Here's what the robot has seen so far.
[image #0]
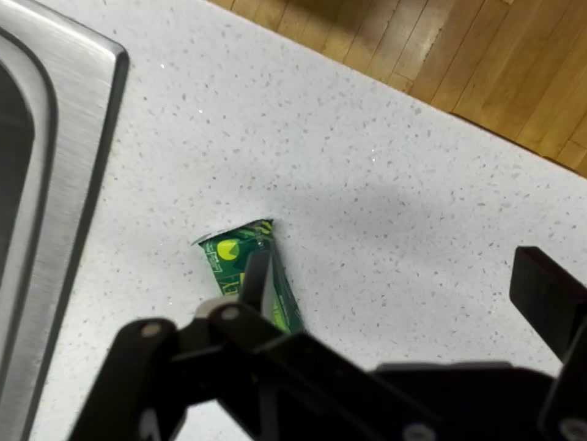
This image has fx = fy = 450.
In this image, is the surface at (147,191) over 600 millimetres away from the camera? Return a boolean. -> false
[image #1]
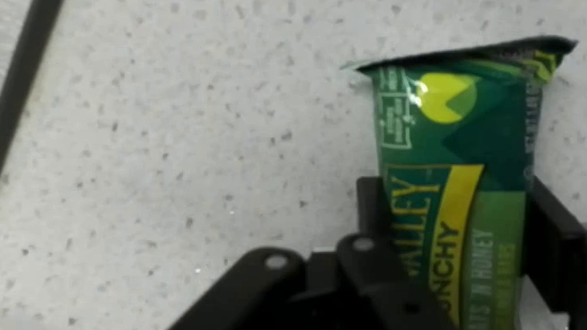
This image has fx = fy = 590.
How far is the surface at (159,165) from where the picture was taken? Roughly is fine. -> 187 millimetres
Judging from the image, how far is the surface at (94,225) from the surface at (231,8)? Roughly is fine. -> 83 millimetres
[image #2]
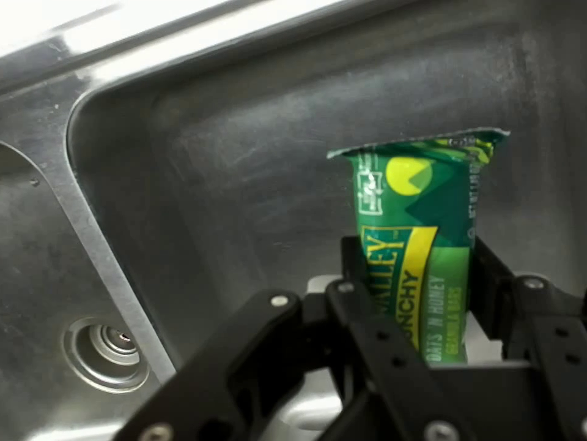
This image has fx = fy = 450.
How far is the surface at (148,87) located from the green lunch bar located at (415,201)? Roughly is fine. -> 275 millimetres
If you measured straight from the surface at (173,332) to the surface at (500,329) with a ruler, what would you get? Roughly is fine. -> 317 millimetres
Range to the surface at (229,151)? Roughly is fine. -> 433 millimetres
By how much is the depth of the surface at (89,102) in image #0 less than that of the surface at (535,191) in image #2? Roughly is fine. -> 100 millimetres
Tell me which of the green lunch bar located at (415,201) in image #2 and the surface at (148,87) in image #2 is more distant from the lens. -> the surface at (148,87) in image #2
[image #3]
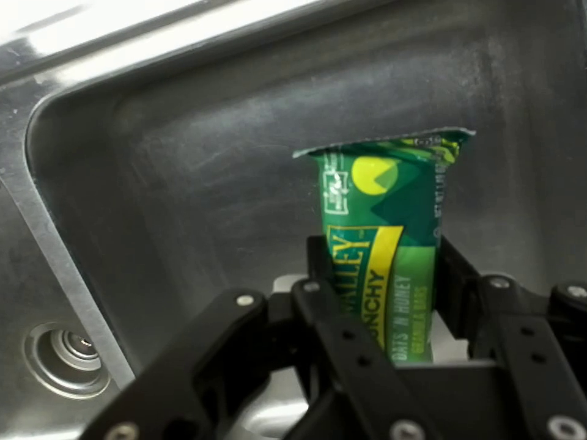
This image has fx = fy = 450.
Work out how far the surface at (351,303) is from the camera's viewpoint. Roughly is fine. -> 153 millimetres
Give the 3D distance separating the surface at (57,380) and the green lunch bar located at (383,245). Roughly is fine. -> 591 millimetres
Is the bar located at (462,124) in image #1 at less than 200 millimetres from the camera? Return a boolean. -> true
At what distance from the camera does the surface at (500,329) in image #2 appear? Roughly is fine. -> 129 millimetres
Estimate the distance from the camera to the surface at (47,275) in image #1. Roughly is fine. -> 203 millimetres
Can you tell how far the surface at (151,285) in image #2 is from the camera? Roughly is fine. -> 383 millimetres
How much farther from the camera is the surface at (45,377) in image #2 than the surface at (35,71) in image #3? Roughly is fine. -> 342 millimetres
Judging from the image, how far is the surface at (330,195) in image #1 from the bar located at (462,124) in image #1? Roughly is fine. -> 54 millimetres
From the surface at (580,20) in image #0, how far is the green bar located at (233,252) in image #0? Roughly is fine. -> 1065 millimetres
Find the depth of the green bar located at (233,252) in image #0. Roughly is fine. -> 286 millimetres
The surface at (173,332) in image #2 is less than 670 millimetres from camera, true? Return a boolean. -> true
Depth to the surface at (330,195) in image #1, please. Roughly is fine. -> 181 millimetres
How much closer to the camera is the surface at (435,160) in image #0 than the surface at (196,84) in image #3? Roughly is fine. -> 110 millimetres
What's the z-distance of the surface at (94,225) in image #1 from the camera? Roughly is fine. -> 196 millimetres
